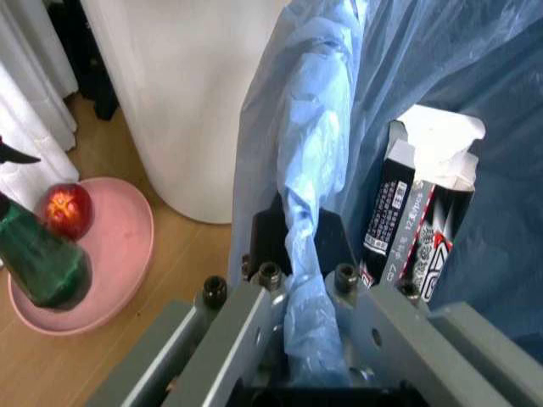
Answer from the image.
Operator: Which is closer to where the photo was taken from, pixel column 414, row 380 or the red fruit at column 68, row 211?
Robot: Pixel column 414, row 380
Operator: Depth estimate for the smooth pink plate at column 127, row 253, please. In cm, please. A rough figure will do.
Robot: 45 centimeters
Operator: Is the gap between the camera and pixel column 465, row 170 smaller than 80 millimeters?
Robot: No
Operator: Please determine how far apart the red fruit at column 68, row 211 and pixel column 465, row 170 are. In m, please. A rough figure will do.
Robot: 0.50 meters
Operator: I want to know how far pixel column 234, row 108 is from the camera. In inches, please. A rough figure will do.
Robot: 13 inches
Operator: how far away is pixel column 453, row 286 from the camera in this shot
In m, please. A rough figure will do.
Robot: 0.22 meters
